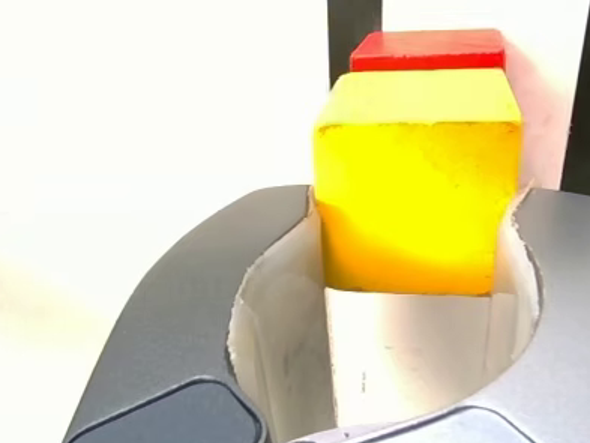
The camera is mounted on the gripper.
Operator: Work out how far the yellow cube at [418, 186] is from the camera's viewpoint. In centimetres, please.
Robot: 10.8 cm
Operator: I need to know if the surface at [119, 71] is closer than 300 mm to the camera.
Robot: yes
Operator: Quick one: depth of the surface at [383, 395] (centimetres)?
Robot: 25.7 cm
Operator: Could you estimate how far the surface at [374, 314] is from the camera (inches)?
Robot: 9.4 in
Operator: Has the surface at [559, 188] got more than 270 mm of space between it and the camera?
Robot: no
